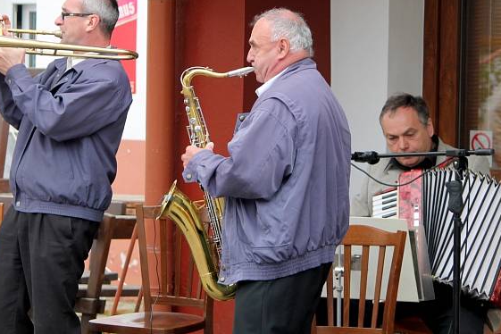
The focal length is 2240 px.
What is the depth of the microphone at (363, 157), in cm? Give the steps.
Edge pixels: (351, 154), (380, 159)
Actual size across the line of sight: about 10.5 cm
Size in pixels = sqrt((380 - 351)^2 + (159 - 154)^2) = 29 px
Distance = focal length * actual size / size in pixels = 2240 * 10.5 / 29 = 811.0 cm
